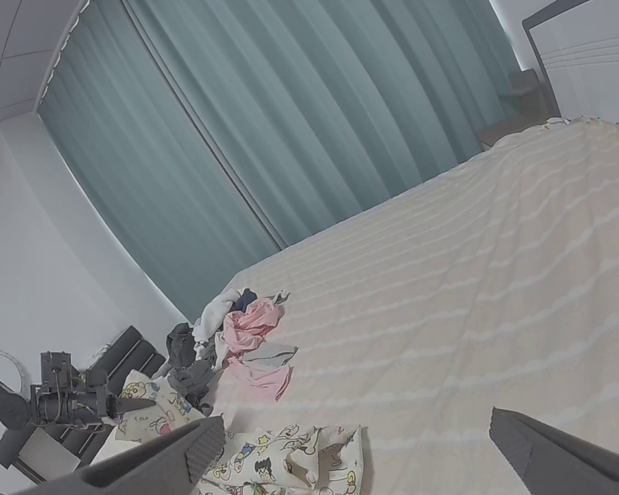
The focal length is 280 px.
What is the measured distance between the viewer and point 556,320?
0.925ft

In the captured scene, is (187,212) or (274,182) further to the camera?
(187,212)

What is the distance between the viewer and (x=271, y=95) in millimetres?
1524

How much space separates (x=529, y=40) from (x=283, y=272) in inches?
57.48

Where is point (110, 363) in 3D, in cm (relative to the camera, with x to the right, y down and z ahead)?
(-176.6, 95.2, 210.8)

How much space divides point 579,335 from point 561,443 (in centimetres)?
33.0

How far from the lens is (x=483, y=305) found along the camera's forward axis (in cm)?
40.8

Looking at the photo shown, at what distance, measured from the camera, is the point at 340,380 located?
0.486 meters

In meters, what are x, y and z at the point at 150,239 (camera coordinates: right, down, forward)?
(-1.419, -0.096, 2.409)

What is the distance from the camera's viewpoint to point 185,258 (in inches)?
93.68

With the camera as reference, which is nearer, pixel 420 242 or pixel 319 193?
pixel 420 242

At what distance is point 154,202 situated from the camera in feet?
7.180

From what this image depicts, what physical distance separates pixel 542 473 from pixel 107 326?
307.9 centimetres

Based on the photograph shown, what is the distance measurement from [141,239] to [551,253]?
285.5 centimetres

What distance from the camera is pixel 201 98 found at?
166.2 centimetres

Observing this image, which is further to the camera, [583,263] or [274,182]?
[274,182]

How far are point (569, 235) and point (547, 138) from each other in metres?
0.450

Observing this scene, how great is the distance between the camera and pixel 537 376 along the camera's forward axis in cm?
25.2

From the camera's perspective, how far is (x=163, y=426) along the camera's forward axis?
431 mm

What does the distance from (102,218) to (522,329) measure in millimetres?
3289

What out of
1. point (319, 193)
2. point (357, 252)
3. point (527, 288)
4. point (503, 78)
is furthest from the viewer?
point (319, 193)

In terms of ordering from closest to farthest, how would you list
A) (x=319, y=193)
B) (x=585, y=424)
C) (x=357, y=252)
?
(x=585, y=424), (x=357, y=252), (x=319, y=193)

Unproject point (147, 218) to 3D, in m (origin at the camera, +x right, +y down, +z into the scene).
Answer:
(-1.395, -0.268, 2.304)
